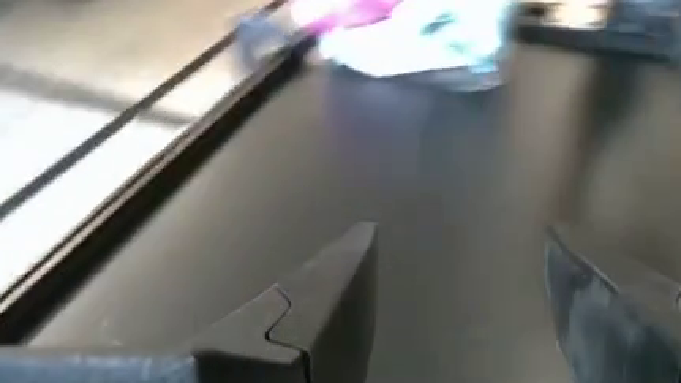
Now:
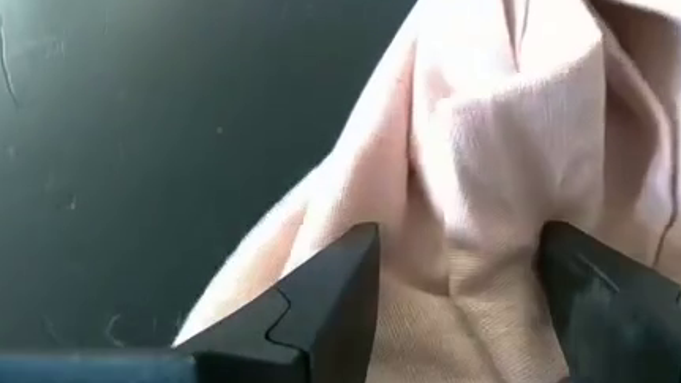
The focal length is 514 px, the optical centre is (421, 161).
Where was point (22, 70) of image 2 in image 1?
hidden
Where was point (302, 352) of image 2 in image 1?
on the gripper
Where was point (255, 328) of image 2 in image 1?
on the gripper
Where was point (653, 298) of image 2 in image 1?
on the gripper
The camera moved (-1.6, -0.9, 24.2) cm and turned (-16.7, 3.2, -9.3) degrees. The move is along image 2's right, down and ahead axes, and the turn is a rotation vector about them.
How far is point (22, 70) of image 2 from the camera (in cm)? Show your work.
Same point in image 1: hidden, so can't triangulate
Depth by eye ≈ 13.7 cm
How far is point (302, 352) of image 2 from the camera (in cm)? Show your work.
Same point in image 1: it moves with the camera, so can't triangulate
Depth by eye ≈ 5.6 cm
